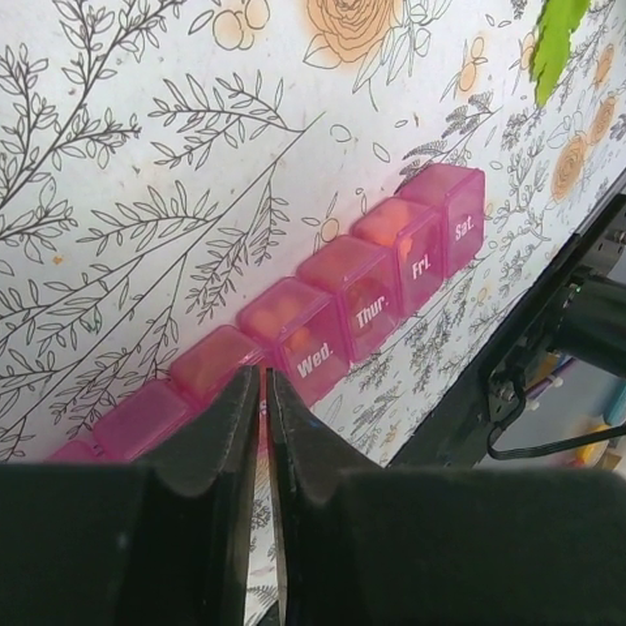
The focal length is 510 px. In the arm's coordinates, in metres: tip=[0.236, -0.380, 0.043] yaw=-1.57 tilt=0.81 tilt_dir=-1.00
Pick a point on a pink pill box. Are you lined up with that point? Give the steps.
Pink pill box: at (351, 268)
Where the gripper would land, going straight down: (229, 359)
Error right in the image ≈ 0.047 m
Error up in the image ≈ 0.020 m
Image right, in the arm's axes = (cos(yaw), sin(yaw)) = (cos(-1.57), sin(-1.57)) = (0.001, -1.000)
Image up, in the arm's axes = (-sin(yaw), cos(yaw)) = (1.000, 0.001)
Move = error right * image right + error up * image up = 0.047 * (0.001, -1.000) + 0.020 * (1.000, 0.001) = (0.020, -0.047) m
Target = tip + move = (0.236, -0.380) + (0.020, -0.047) = (0.256, -0.427) m
Length of the move = sqrt(0.020^2 + (-0.047)^2) = 0.051 m
Lined up (within 0.02 m)? 0.051 >= 0.02, so no
